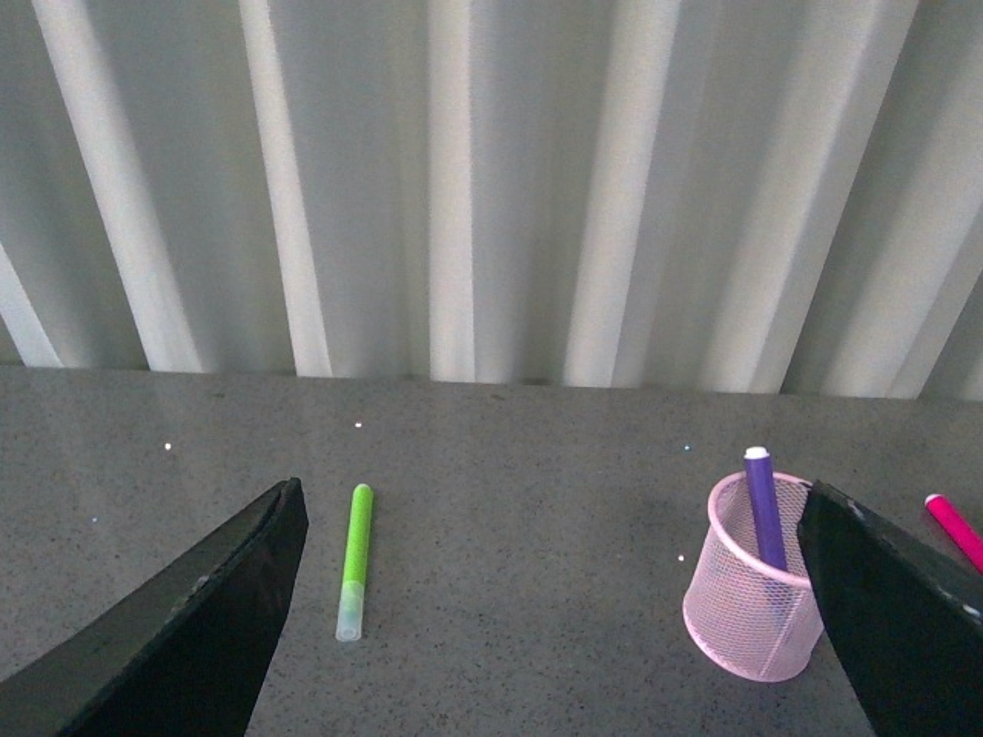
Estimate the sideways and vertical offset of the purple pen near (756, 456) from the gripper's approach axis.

15.4 centimetres to the right, 16.1 centimetres down

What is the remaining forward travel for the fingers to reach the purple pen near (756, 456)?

22.3 centimetres

